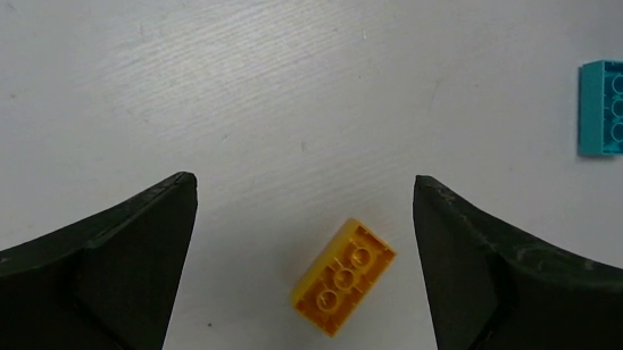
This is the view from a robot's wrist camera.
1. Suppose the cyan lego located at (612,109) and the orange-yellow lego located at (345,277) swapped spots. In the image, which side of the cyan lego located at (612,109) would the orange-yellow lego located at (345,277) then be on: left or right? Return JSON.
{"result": "right"}
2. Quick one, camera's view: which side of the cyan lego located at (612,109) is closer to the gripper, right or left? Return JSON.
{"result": "left"}
